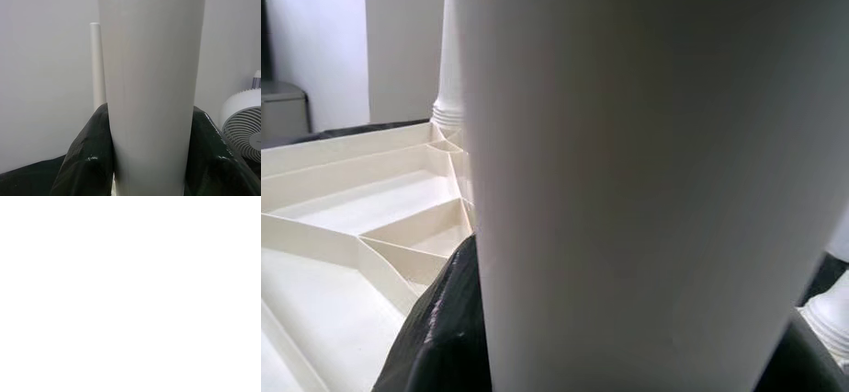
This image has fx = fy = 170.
The Euclidean distance from point (157, 184) to the leg at (151, 101) measures 0.04 metres.
The leg at (151, 101) sits 0.05 metres from the camera.
The camera's distance to point (130, 67) comes out to 0.05 metres.
Measured in 3D, the distance from point (99, 111) to point (163, 166) is 0.04 metres.
The photo places point (157, 184) at a depth of 0.07 metres.
The camera depth at point (163, 166) is 0.06 metres.
